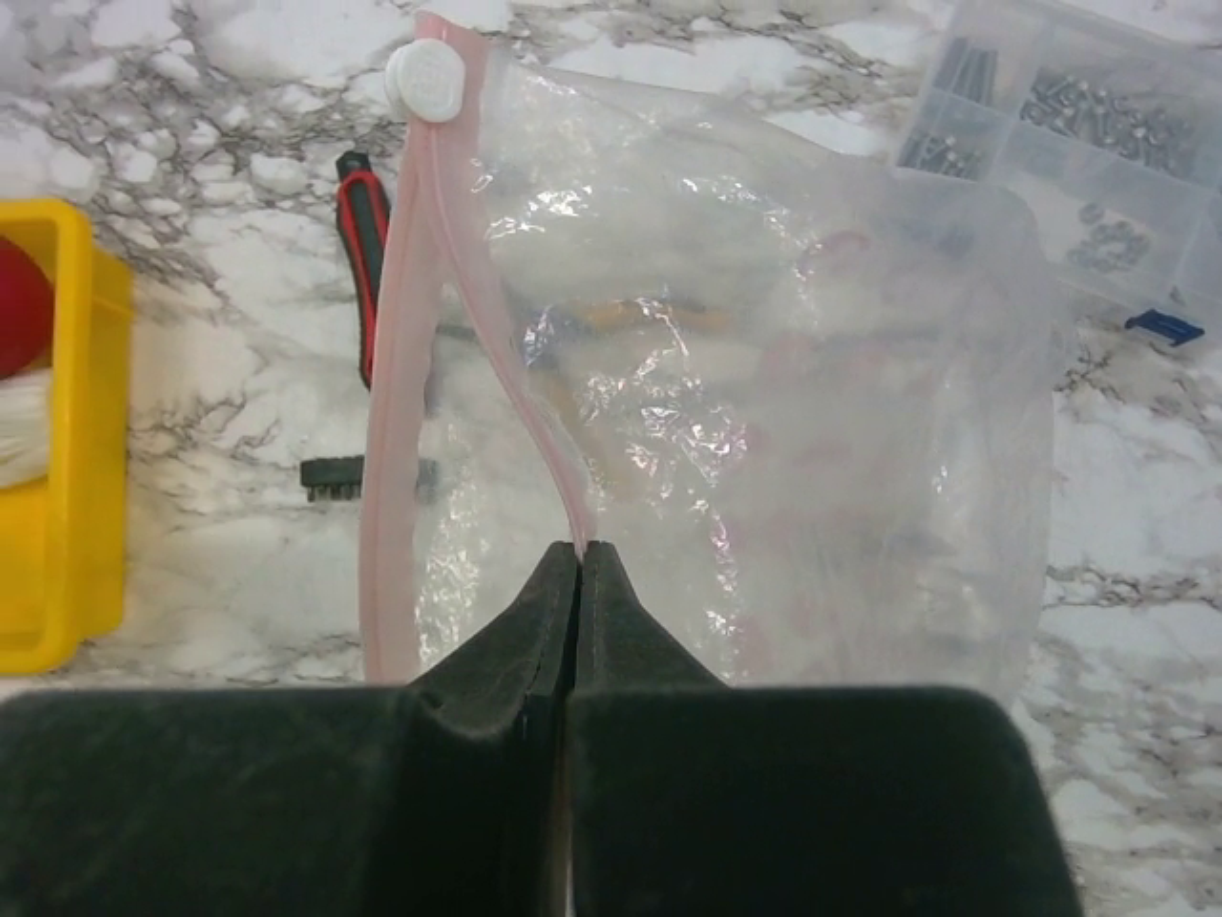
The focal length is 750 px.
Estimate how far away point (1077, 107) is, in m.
0.388
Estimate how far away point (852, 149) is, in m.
0.428
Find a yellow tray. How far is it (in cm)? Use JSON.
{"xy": [62, 524], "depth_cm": 37.4}
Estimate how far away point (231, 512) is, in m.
0.432
